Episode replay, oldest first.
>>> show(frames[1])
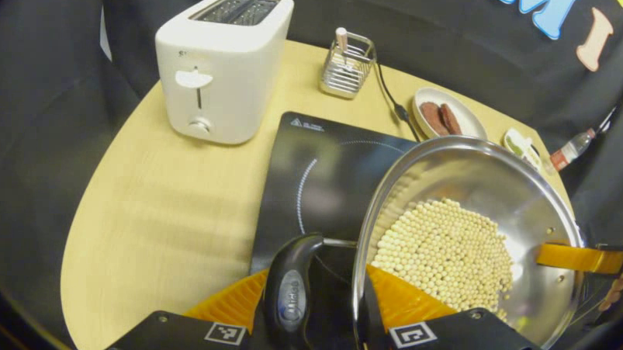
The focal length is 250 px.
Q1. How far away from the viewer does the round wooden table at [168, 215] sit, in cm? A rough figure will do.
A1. Approx. 25 cm

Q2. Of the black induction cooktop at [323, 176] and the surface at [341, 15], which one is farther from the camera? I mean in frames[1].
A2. The surface at [341, 15]

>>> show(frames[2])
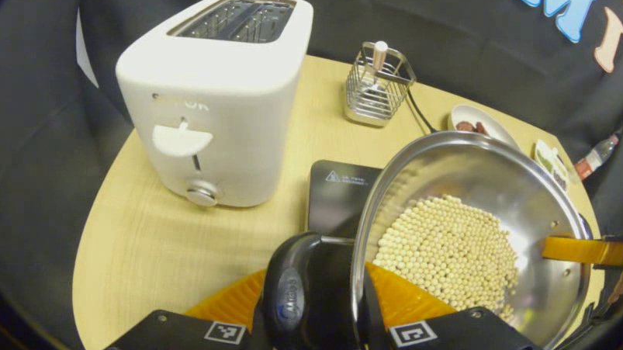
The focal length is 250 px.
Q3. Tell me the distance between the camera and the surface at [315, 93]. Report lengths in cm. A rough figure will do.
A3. Approx. 39 cm

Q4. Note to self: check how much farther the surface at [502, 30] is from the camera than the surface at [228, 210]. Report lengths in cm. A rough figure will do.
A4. Approx. 11 cm

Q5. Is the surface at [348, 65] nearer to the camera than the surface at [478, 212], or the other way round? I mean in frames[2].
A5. The surface at [478, 212]

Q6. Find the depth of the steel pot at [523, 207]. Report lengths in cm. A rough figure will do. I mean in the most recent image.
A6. Approx. 20 cm

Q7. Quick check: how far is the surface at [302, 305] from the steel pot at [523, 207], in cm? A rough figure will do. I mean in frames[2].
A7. Approx. 27 cm

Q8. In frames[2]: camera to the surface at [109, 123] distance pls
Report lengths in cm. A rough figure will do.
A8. Approx. 46 cm

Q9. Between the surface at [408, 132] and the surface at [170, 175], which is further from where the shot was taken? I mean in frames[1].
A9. The surface at [408, 132]

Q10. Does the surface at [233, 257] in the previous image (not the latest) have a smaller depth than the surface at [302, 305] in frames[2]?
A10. Nope

